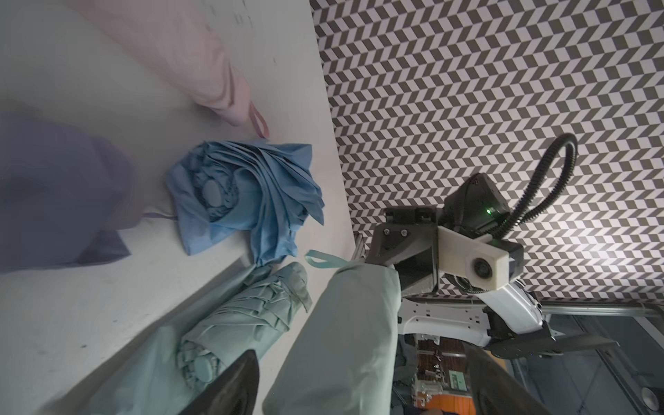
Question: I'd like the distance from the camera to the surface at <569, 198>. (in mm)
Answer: 644

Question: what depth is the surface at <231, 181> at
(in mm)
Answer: 214

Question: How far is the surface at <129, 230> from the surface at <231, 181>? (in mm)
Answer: 81

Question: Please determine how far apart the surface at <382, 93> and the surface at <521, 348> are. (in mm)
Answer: 633

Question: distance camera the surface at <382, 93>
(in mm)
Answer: 626

